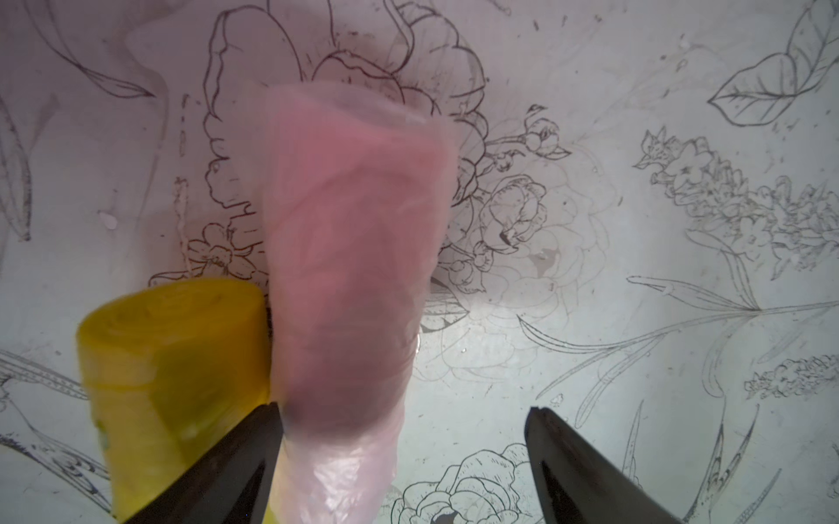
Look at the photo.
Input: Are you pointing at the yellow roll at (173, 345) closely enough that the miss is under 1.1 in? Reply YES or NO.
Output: NO.
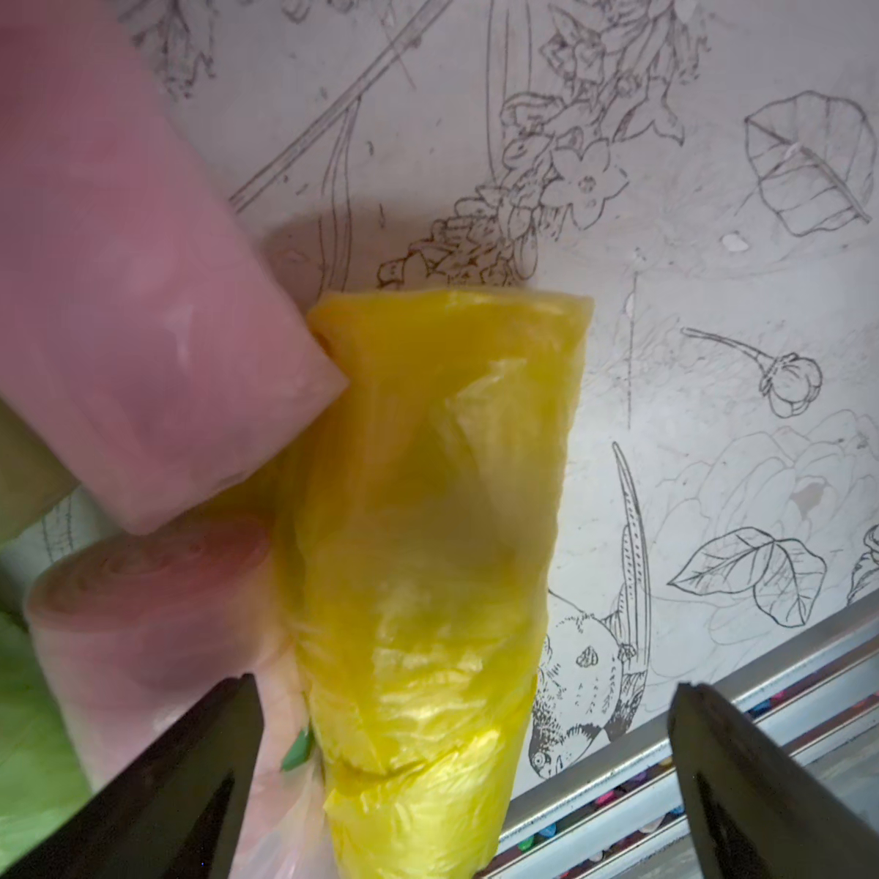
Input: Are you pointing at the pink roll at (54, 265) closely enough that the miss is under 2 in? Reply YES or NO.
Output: NO.
